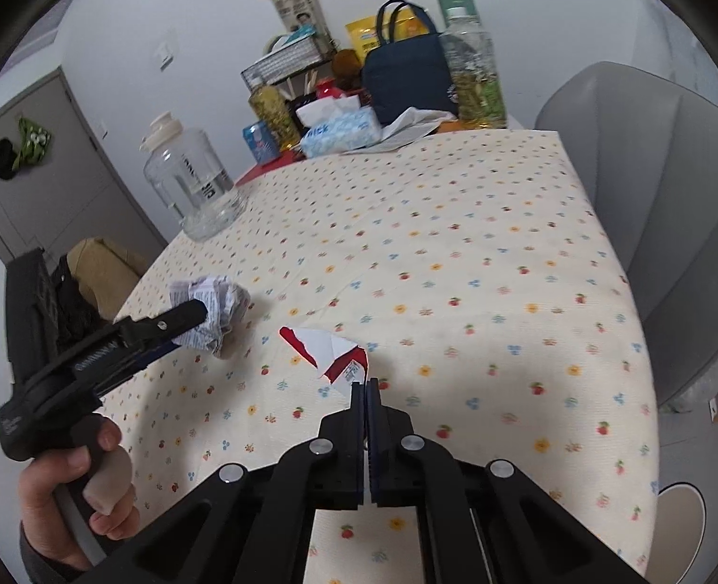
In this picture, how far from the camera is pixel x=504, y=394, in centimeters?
~13.4 cm.

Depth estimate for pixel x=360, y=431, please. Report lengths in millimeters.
~85 mm.

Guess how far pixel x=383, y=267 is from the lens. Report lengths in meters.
~0.232 m.

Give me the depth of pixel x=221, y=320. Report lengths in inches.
~8.1 in.

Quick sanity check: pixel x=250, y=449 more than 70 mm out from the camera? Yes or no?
Yes.

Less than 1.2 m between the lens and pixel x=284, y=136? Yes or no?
Yes.

